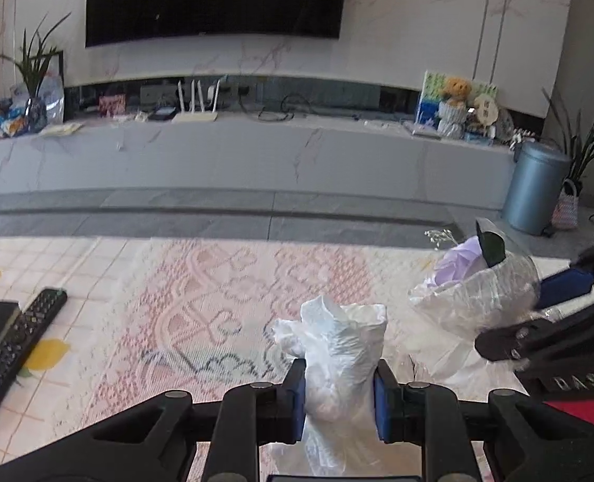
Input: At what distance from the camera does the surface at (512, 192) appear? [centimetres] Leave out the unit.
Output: 158.2
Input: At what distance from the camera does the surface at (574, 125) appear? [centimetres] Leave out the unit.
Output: 170.3
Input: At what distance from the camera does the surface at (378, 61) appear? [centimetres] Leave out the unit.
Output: 163.3
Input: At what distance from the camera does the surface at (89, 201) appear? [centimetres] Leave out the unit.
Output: 158.8
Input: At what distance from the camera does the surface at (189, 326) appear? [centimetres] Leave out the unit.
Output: 40.7
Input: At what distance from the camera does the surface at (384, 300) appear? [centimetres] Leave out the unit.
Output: 46.1
